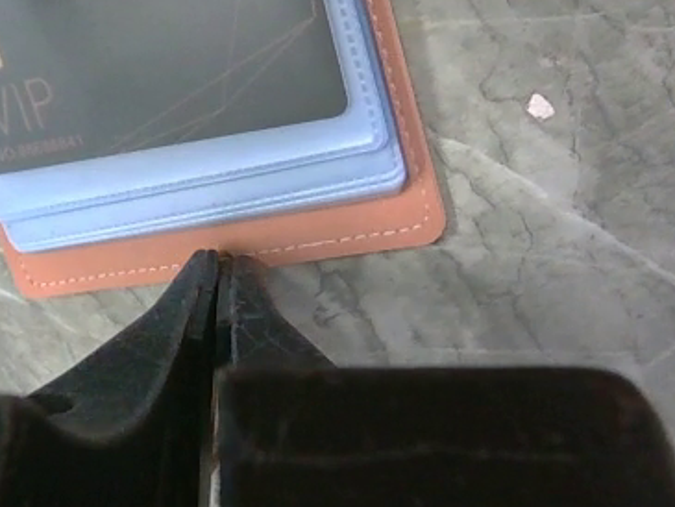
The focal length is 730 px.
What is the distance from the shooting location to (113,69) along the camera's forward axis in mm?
130

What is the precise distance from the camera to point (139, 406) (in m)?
0.074

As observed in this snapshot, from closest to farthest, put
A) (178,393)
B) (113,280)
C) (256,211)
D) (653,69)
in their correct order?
(178,393) < (653,69) < (256,211) < (113,280)

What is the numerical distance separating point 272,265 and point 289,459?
11.7 cm

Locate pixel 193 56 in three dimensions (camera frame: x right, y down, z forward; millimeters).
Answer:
(-25, -35, 124)

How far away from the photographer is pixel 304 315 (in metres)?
0.154

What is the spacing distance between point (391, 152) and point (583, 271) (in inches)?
1.56

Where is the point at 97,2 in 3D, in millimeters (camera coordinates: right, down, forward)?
(-44, -45, 125)

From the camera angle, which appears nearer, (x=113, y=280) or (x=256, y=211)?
(x=256, y=211)

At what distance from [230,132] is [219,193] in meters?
0.014

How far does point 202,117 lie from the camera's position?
129mm

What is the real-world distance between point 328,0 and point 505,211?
4.9 cm

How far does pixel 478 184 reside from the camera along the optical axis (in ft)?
0.432

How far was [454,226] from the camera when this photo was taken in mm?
137

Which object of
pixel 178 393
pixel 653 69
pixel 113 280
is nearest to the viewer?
pixel 178 393

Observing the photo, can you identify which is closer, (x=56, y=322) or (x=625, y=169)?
(x=625, y=169)

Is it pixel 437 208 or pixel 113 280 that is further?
pixel 113 280

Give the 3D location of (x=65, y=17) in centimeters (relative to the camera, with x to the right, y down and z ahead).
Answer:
(-5.1, -4.4, 12.8)

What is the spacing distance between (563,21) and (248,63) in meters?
0.051

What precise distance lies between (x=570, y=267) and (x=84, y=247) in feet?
0.328

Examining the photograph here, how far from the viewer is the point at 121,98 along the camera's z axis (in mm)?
132

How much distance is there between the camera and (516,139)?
0.127 metres

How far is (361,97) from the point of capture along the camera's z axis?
0.119 meters
